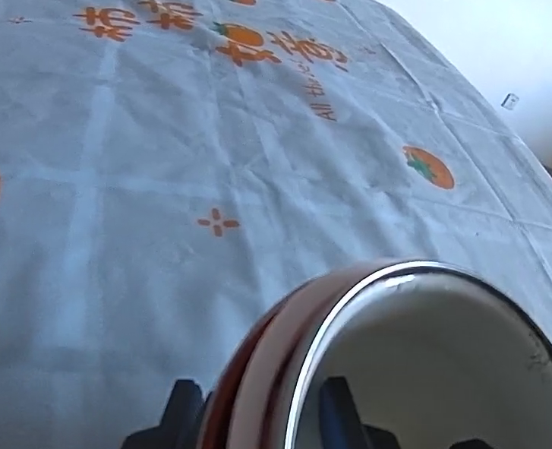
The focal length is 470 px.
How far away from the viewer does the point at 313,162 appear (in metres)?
0.310

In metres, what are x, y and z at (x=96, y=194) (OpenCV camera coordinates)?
(-0.090, -0.017, 0.222)

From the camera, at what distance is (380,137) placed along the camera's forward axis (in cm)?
37.5

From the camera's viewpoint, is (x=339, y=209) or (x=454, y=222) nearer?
(x=339, y=209)

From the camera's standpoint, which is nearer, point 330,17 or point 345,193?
point 345,193

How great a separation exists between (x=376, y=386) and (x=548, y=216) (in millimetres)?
391

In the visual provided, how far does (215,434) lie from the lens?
7.6 cm

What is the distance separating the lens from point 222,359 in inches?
7.14

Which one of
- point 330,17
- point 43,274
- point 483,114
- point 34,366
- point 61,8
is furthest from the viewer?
point 330,17

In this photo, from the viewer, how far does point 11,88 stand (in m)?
0.262

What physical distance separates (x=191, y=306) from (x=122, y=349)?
1.47 inches

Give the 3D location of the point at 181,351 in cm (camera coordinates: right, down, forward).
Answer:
(-3.8, 5.0, 17.7)

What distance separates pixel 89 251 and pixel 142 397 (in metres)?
0.073

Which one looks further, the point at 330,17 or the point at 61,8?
the point at 330,17

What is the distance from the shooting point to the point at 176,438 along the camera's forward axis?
84 mm

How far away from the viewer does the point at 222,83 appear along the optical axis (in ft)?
1.144

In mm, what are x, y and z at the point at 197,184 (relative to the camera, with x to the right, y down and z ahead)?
(-43, -23, 253)

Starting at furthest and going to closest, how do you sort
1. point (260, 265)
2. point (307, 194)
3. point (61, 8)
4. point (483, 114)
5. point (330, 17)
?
point (330, 17) > point (483, 114) > point (61, 8) > point (307, 194) > point (260, 265)

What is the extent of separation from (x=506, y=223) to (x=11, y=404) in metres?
0.375

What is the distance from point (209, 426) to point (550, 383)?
10.0 cm

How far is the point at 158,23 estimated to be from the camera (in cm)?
40.1

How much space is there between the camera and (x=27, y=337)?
15.5cm

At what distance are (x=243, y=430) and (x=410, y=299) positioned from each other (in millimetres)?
62
